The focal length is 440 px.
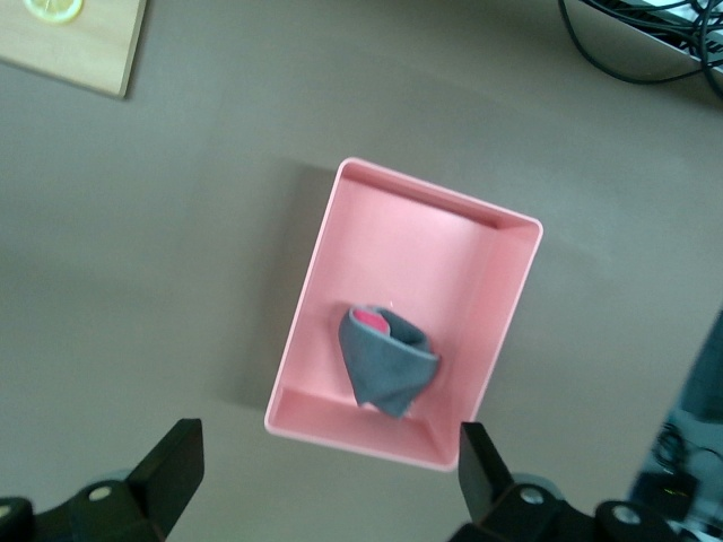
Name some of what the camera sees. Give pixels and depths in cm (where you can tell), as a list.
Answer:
- cloth (384, 361): 55.1 cm
- bin (440, 202)

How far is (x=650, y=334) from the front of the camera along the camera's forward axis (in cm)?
64.0

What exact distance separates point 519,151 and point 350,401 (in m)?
0.41

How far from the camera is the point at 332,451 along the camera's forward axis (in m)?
0.62

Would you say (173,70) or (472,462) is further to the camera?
(173,70)

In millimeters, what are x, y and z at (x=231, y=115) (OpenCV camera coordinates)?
(-162, -191, 528)

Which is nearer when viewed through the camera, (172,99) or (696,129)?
(172,99)

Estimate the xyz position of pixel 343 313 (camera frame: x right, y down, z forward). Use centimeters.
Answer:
(-2.7, 5.4, 58.8)

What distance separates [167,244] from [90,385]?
0.702ft

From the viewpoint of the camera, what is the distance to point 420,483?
2.109 ft

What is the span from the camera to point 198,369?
0.58 metres

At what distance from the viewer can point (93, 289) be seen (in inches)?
21.42

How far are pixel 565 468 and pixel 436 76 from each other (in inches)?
23.55

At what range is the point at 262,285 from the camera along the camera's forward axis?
1.865 ft

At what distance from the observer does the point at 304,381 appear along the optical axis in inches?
23.55

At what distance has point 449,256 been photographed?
58.8 centimetres

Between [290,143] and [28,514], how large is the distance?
489 mm

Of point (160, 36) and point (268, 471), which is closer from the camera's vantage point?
point (160, 36)
